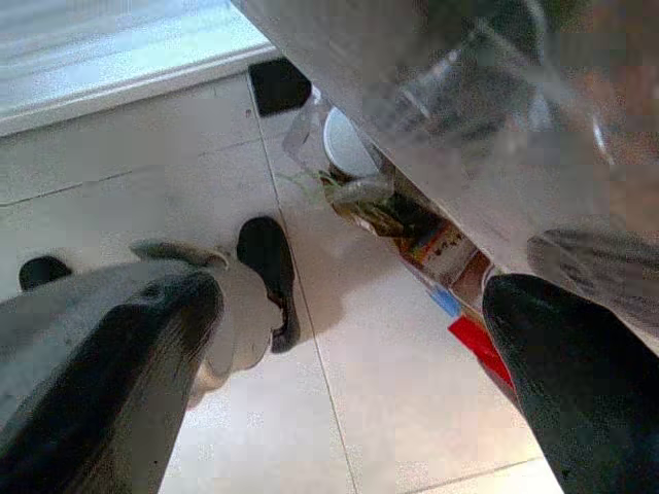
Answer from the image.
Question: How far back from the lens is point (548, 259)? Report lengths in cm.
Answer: 11.4 cm

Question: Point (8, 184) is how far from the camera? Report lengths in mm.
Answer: 613 mm

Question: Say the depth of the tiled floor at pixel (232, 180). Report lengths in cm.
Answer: 61.8 cm

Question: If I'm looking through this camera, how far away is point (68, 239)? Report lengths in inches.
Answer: 24.5 in

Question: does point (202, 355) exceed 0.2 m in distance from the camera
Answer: No

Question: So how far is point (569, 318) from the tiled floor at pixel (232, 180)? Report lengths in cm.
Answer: 58.7 cm

